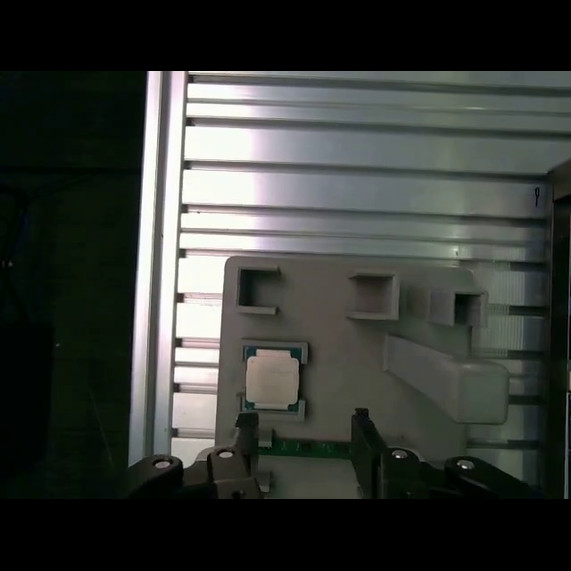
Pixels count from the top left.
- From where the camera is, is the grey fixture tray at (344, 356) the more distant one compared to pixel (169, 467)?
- yes
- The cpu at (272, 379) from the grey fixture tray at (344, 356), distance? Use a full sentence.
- The 3D distance between the cpu at (272, 379) and the grey fixture tray at (344, 356) comes to 7 cm.
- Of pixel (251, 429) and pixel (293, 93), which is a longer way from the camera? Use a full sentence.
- Between pixel (251, 429) and pixel (293, 93), the greater distance from the camera belongs to pixel (293, 93).
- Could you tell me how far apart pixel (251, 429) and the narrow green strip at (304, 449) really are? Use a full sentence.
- The distance of pixel (251, 429) from the narrow green strip at (304, 449) is about 17 cm.
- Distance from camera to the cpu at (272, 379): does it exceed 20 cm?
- yes
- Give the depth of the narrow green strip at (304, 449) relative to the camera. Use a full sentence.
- Seen from the camera, the narrow green strip at (304, 449) lies at a depth of 29 cm.
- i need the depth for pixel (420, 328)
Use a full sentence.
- The distance between the camera and pixel (420, 328) comes out to 31 cm.
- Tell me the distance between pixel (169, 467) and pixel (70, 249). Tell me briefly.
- Pixel (169, 467) and pixel (70, 249) sit about 126 cm from each other.
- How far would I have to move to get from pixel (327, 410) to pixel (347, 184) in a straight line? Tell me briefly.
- The 3D distance between pixel (327, 410) and pixel (347, 184) comes to 20 cm.
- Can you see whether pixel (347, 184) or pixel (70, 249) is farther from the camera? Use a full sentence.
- Comparing pixel (347, 184) with pixel (70, 249), the object at greater depth is pixel (70, 249).
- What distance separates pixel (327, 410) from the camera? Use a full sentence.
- Judging by eye, pixel (327, 410) is 31 cm from the camera.
